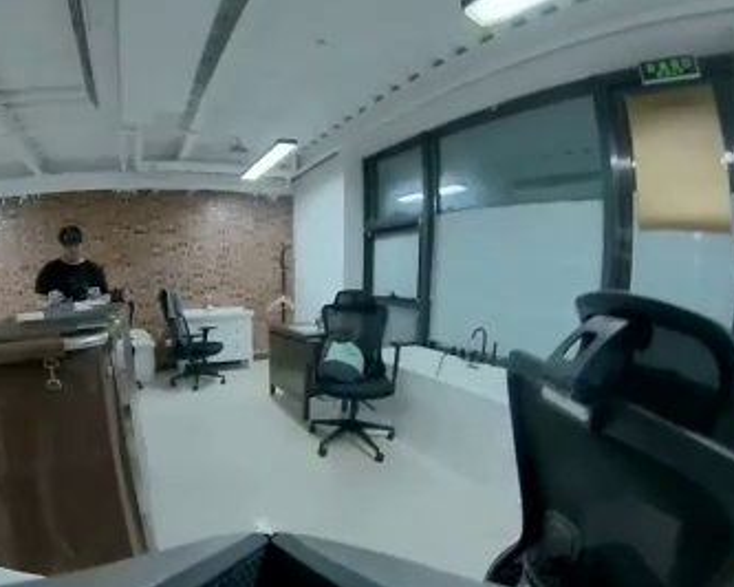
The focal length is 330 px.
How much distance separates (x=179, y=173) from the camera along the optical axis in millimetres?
3922

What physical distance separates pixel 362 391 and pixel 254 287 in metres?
2.927

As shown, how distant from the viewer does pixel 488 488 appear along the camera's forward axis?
6.040ft

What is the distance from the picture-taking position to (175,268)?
3936mm

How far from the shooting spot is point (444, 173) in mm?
3257

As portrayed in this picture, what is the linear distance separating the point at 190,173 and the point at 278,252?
162.5cm

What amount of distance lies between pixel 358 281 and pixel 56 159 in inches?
150.90

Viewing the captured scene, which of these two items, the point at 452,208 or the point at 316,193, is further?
the point at 316,193

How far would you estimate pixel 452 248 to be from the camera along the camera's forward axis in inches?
126.03

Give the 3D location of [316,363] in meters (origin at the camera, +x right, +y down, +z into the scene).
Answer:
(-0.363, 0.505, 2.410)

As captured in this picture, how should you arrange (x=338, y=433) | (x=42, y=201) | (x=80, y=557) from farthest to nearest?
(x=42, y=201) > (x=338, y=433) > (x=80, y=557)

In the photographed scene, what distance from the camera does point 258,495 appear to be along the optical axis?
1538mm

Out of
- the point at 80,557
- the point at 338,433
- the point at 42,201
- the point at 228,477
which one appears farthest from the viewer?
the point at 42,201

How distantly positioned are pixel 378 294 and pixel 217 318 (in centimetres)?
199.4

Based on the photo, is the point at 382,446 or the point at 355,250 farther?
the point at 355,250

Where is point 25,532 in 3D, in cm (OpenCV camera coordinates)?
(-72.7, 50.1, 35.2)

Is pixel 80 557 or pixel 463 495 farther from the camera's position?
pixel 463 495

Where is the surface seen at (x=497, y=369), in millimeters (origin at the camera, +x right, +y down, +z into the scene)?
(1045, 564, 2642)

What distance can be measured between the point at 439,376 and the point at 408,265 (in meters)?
1.543

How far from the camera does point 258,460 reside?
1.922 m

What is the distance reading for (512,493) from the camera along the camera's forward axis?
1.765m

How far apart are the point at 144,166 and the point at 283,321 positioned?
278.1cm

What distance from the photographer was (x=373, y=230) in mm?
4009
